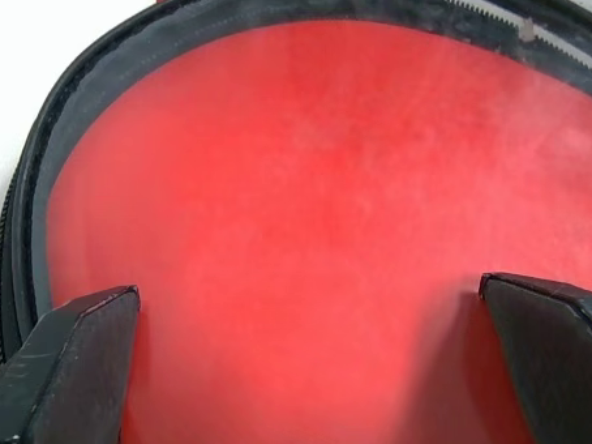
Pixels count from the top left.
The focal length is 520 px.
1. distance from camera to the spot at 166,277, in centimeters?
It's roughly 10.3 centimeters from the lens.
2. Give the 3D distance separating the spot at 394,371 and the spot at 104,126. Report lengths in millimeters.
85 millimeters
